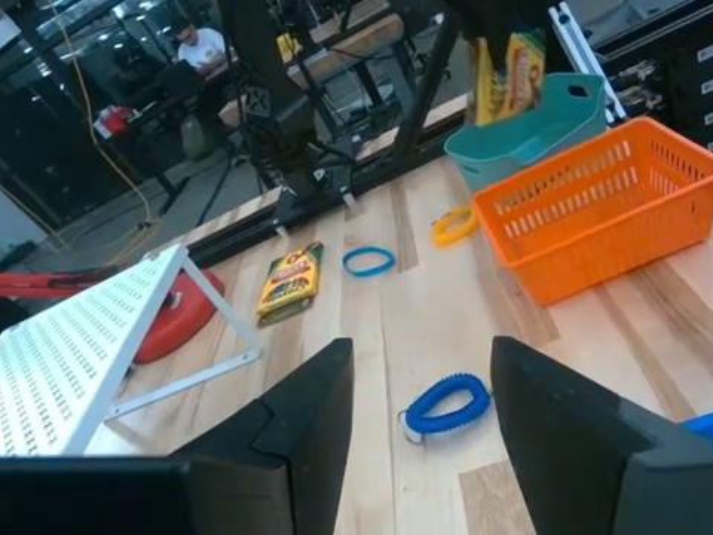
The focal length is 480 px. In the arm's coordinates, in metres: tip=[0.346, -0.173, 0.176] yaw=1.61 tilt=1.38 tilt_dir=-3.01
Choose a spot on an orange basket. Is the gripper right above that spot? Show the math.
Orange basket: at (547, 222)
Going straight down, the gripper lands: below the image
Offset right in the image ~ 0.071 m
Offset up in the image ~ 0.296 m
Image right, in the arm's axes = (cos(yaw), sin(yaw)) = (cos(1.61), sin(1.61)) = (-0.039, 0.999)
Image up, in the arm's axes = (-sin(yaw), cos(yaw)) = (-0.999, -0.039)
Move = offset right * image right + offset up * image up = 0.071 * (-0.039, 0.999) + 0.296 * (-0.999, -0.039) = (-0.298, 0.059) m
Target = tip + move = (0.346, -0.173) + (-0.298, 0.059) = (0.048, -0.114) m
Distance to move = sqrt((-0.298)**2 + 0.059**2) = 0.304 m
Lined up (within 0.02 m)? 0.304 >= 0.02, so no
